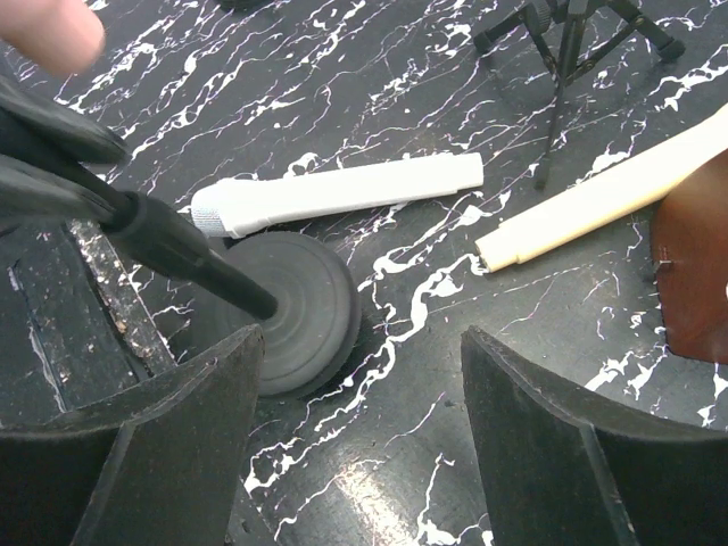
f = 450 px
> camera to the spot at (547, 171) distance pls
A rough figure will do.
Around 0.33 m
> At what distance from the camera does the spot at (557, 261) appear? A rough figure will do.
Around 0.32 m
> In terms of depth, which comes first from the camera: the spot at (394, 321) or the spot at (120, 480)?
The spot at (120, 480)
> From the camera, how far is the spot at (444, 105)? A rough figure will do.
Around 0.39 m
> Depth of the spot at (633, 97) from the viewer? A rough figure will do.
Around 0.35 m
